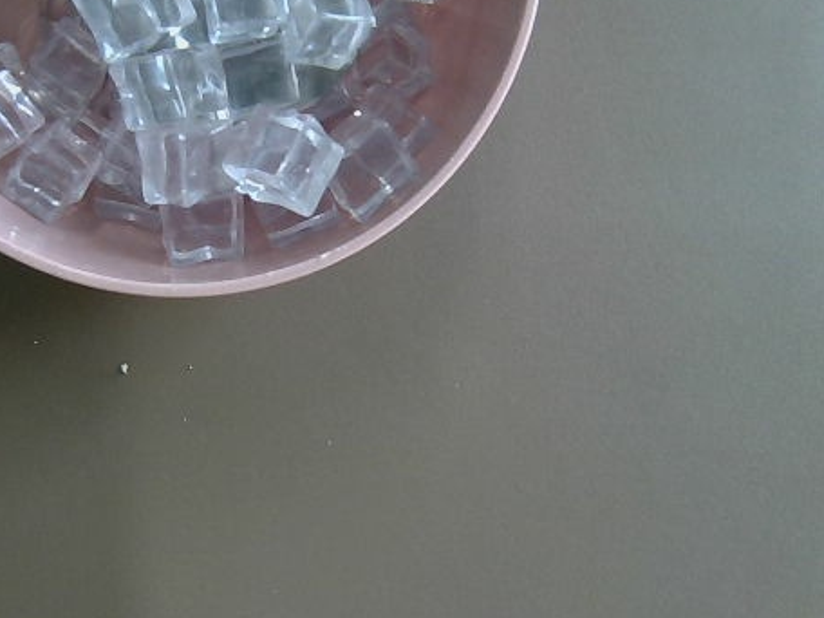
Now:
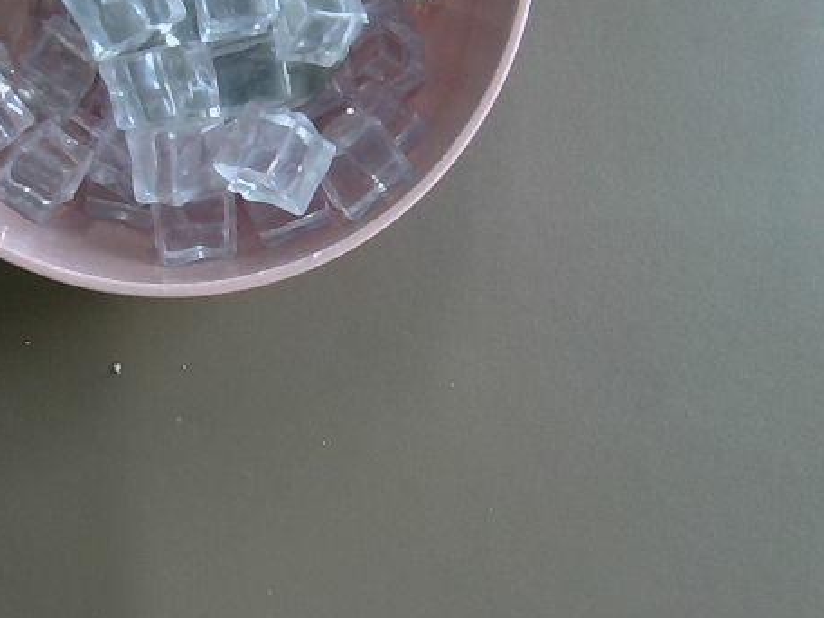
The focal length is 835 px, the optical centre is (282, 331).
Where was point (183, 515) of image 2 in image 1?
[189, 515]
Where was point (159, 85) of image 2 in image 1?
[169, 87]
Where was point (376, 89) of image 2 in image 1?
[384, 92]
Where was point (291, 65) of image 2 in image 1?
[300, 68]
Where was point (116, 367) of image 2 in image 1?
[123, 367]
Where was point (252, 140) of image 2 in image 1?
[260, 141]
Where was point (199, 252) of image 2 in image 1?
[207, 252]
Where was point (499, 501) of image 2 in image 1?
[503, 502]
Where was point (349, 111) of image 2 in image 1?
[356, 113]
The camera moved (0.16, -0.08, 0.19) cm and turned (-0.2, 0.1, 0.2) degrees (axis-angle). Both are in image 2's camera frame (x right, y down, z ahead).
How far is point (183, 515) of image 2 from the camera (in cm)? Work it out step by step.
Match in image 1: (189, 515)
Lens distortion: small
Without the rotation = (189, 515) rotated by (0.2, -0.1, -0.2) degrees = (188, 512)
Disparity in x = 188 - 183 = 5 px, too small to triangulate
Estimated depth ≈ 32.2 cm
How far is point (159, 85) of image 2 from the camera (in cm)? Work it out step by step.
Match in image 1: (169, 87)
Lens distortion: small
Without the rotation = (169, 87) rotated by (0.2, -0.1, -0.2) degrees = (167, 84)
Disparity in x = 167 - 159 = 8 px, too small to triangulate
Estimated depth ≈ 23.7 cm
